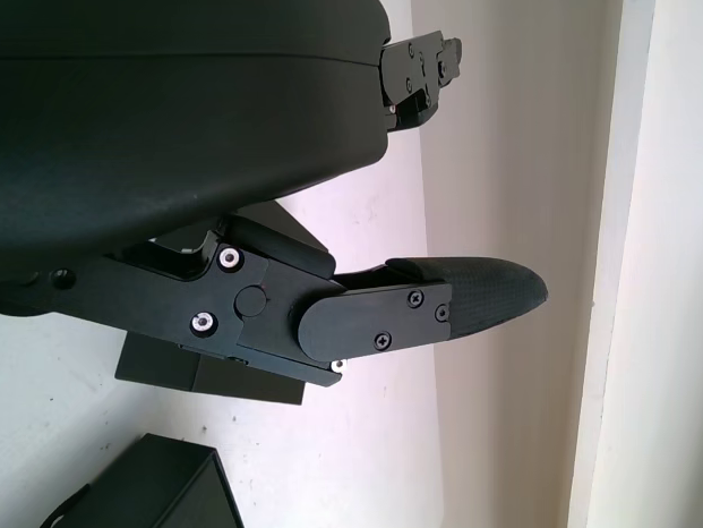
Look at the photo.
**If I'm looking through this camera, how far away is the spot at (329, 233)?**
12.5 inches.

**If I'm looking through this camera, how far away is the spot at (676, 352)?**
19.4 inches.

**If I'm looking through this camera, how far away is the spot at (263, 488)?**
10.3 inches.

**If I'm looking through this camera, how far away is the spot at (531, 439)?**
22.7 inches.

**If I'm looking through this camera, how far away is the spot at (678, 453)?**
21.3 inches.

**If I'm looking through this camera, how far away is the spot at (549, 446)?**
22.5 inches.

